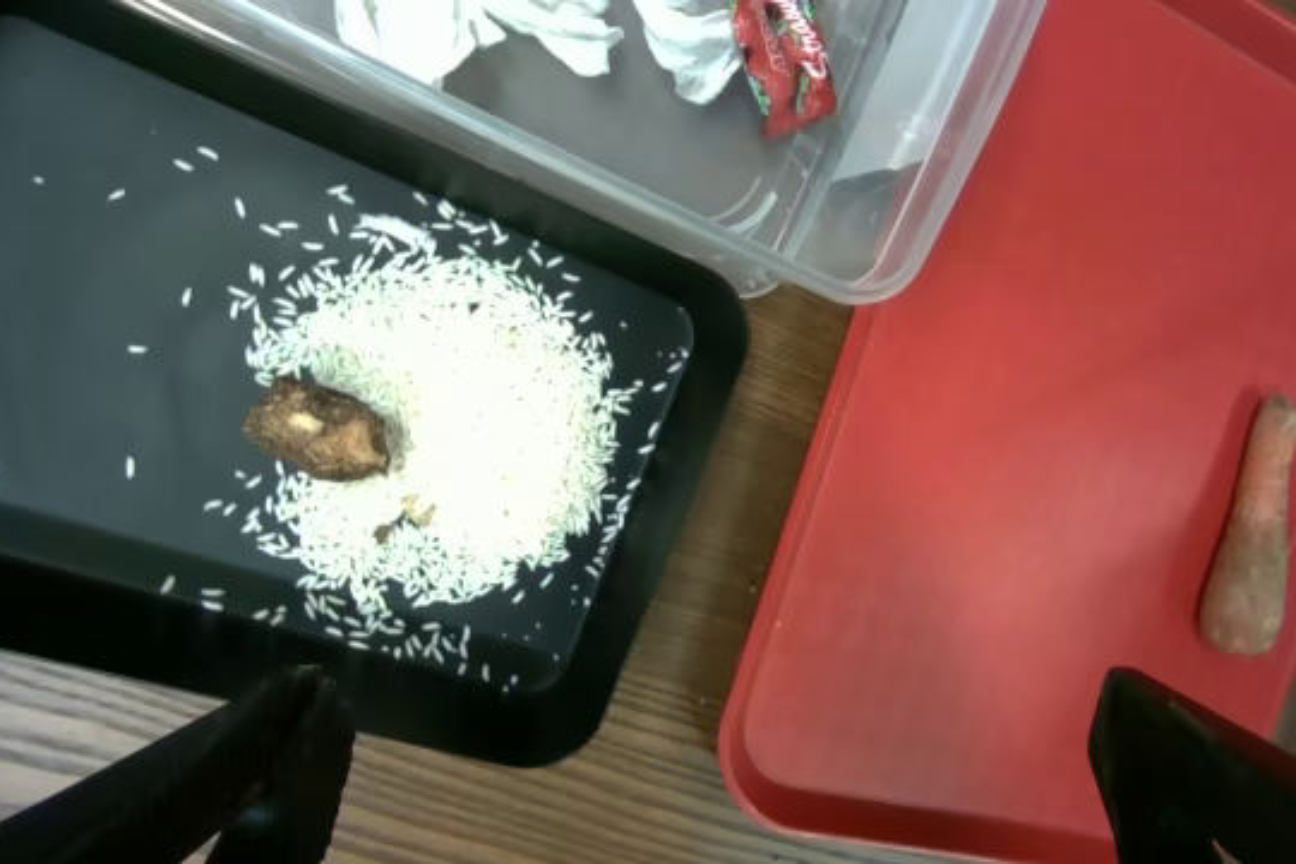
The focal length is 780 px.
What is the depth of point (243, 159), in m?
0.255
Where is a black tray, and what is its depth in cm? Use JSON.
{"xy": [78, 265], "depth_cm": 24.8}
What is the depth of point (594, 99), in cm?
27.8
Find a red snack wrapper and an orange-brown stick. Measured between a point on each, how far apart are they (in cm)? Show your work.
Red snack wrapper: at (781, 39), depth ≈ 26.5 cm
Orange-brown stick: at (1239, 608), depth ≈ 37.0 cm
Difference across the image ≈ 31.6 cm
Depth difference = 37.0 - 26.5 = 10.5 cm
Total distance = √(difference across the image² + depth difference²) = √(31.6² + 10.5²) = 33.3 cm
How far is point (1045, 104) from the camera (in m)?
0.332
